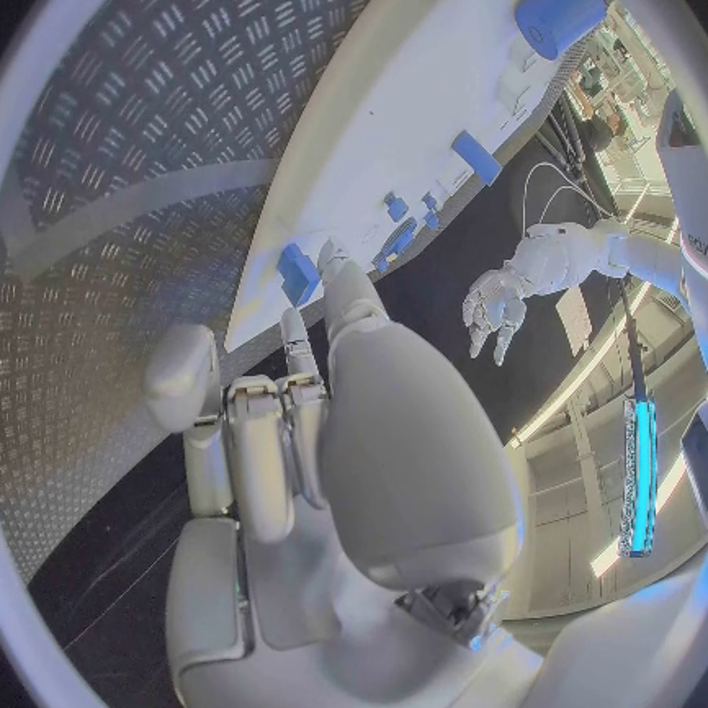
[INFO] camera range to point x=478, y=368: 107.4 cm
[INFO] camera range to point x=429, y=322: 108.0 cm
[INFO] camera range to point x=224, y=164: 5.9 cm
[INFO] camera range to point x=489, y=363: 105.5 cm
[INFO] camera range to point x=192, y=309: 10.2 cm
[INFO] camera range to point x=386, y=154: 9.4 cm
